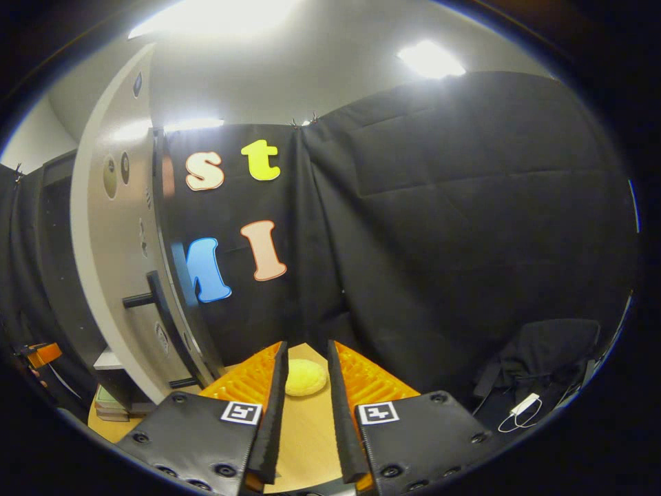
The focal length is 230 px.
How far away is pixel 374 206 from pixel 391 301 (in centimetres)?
41.2

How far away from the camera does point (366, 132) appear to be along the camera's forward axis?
802mm

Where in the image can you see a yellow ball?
(305,377)

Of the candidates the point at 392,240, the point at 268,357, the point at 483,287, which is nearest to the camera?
the point at 268,357

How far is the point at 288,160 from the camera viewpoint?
106.9cm

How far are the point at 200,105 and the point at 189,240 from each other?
86.4 cm

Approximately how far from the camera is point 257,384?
8.1cm

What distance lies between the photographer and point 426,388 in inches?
26.37

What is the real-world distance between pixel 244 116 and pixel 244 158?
0.375 metres

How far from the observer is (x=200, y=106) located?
769 millimetres

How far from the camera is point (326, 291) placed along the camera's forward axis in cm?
96.6

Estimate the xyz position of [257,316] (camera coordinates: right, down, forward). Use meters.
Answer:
(-0.296, 0.320, 0.820)

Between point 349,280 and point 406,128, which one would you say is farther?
point 349,280

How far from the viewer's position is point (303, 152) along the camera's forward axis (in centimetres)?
107.0

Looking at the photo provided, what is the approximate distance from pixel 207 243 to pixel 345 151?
721mm

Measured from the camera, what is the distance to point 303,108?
103.4cm

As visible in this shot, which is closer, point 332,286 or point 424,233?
point 424,233

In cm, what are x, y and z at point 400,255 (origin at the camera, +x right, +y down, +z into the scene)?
(25.2, 3.1, 76.0)
